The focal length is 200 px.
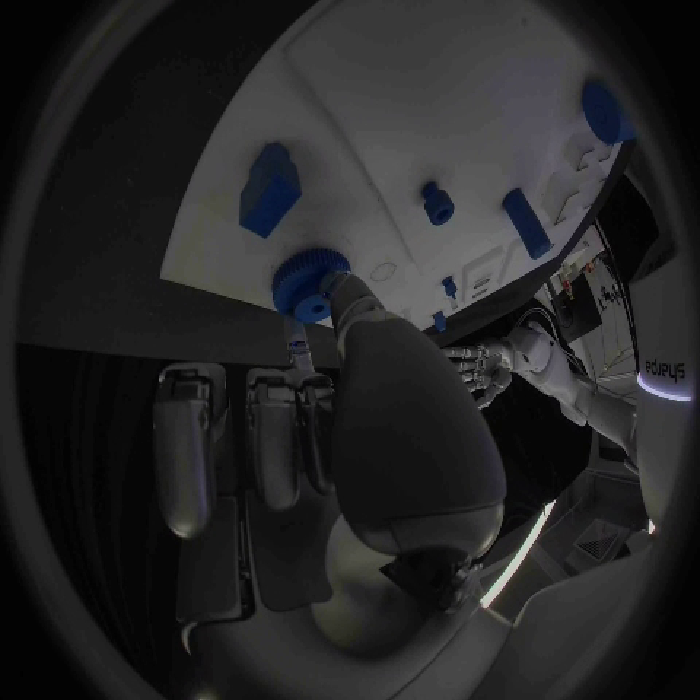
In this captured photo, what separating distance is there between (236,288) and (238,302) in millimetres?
22

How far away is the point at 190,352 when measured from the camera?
16.7 cm

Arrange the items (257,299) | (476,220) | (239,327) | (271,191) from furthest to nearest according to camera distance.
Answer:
1. (239,327)
2. (257,299)
3. (476,220)
4. (271,191)

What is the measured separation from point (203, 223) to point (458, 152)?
120 mm

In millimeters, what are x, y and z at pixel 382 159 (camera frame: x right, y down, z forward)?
(15, -59, 62)

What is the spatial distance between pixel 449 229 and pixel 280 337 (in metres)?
0.187

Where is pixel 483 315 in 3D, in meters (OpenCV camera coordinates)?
(0.374, -0.071, 0.452)

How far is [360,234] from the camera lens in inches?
4.54

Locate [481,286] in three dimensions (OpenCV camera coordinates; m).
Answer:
(0.196, -0.071, 0.237)

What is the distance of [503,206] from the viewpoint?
0.301ft

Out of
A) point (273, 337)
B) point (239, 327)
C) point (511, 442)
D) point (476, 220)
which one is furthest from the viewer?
point (511, 442)

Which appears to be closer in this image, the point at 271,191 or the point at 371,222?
the point at 271,191

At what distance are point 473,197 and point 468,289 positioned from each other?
173 millimetres

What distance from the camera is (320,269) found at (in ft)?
0.391

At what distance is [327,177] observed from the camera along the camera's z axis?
7.6 cm

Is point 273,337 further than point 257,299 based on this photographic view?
Yes

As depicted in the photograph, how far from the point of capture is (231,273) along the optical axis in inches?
4.18

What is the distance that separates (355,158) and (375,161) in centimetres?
1.4

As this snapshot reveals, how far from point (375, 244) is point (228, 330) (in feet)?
0.465

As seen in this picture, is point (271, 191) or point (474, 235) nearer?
point (271, 191)

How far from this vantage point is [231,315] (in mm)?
148

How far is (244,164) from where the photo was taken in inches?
2.30

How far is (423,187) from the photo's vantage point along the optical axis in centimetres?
7.8
